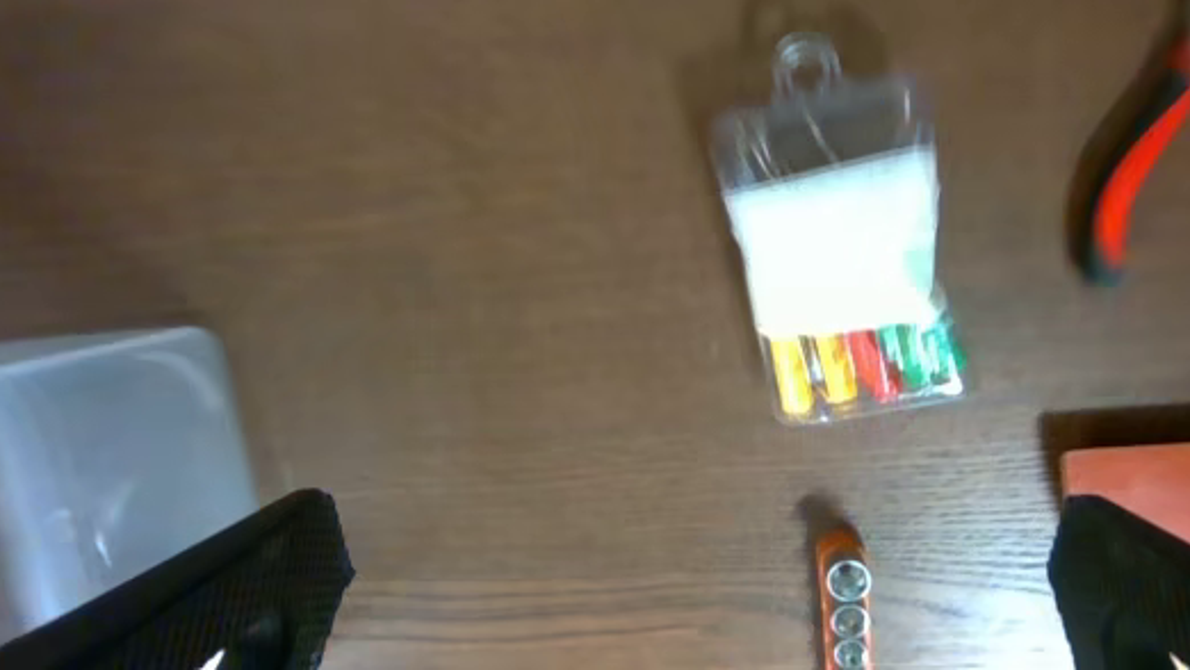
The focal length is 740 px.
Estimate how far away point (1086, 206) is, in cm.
25.9
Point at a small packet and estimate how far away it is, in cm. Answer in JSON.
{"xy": [826, 153], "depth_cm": 23.3}
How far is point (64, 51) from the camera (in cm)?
28.1
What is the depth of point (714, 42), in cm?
26.1
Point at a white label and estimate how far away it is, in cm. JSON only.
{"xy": [830, 226], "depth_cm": 23.1}
